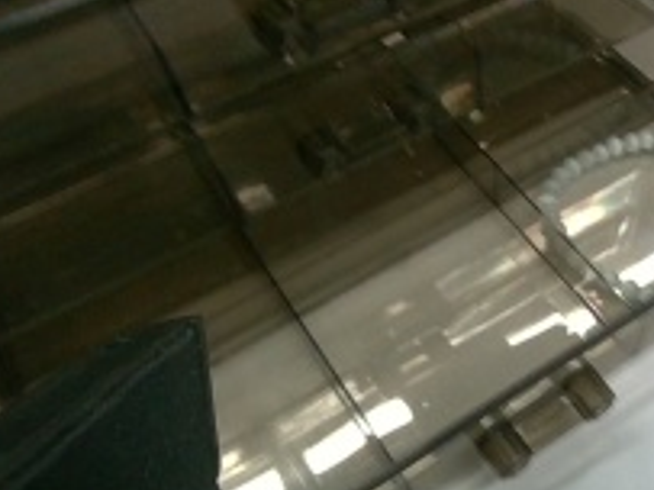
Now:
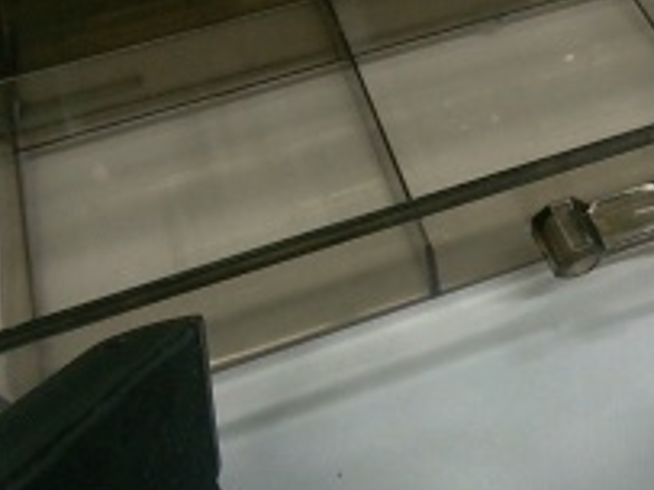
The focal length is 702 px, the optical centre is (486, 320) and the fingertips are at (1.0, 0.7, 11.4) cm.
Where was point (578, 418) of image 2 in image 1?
out of view
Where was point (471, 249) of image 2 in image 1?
[436, 471]
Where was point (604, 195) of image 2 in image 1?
[522, 405]
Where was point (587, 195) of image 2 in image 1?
[512, 412]
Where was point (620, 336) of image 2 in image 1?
out of view
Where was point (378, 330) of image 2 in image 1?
out of view
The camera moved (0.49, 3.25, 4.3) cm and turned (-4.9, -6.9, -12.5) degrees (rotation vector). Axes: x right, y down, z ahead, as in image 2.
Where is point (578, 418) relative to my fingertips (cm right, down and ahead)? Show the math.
Match in image 1: out of view, so can't triangulate
Depth by eye ≈ 12.3 cm
Right of the camera = (x - centre x) * depth / focal length = (578 - 486) * 12.3 / 702 = 1.6 cm
Down from the camera = (y - centre y) * depth / focal length = (418 - 320) * 12.3 / 702 = 1.7 cm
Offset = (right, down, depth) - fingertips = (1.6, 1.7, 12.3) - (1.0, 0.7, 11.4) = (0.6, 1.0, 0.9) cm
Between the fingers? maybe
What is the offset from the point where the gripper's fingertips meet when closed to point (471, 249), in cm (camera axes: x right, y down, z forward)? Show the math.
Match in image 1: (436, 471)
Lens distortion: small
Corrected for the turn = (436, 471) rotated by (4.9, 6.9, 12.5) degrees = (496, 404)
Shift in y = 404 - 249 = 155 px
Pixels from centre = 404 - 320 = 84 px
Depth = (focal length * move down - pixels from centre * move ahead) / shift = (702 * 3.25 - 84 * 4.3) / 155 = (2281.5 - 361.2) / 155 = 1920.3 / 155 = 12.4 cm
Right of the camera = (x - centre x) * depth / focal length = (471 - 486) * 12.4 / 702 = -0.3 cm
Down from the camera = (y - centre y) * depth / focal length = (249 - 320) * 12.4 / 702 = -1.3 cm
Offset = (right, down, depth) - fingertips = (-0.3, -1.3, 12.4) - (1.0, 0.7, 11.4) = (-1.3, -2.0, 1.0) cm
Between the fingers? no
